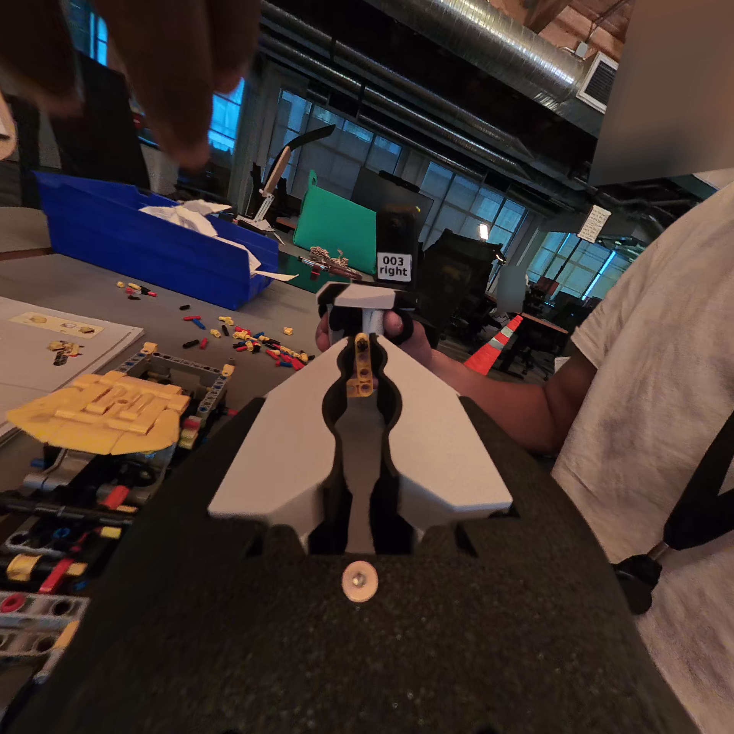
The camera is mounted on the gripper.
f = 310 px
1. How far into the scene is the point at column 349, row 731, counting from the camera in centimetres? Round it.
4cm
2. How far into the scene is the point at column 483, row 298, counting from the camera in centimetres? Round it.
375cm
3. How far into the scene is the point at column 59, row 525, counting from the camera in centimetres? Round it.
14cm
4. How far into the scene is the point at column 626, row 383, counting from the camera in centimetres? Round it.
29cm
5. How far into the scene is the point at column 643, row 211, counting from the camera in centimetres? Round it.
489cm
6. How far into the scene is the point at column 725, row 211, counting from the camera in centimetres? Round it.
27cm
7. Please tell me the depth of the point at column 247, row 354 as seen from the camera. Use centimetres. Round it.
40cm
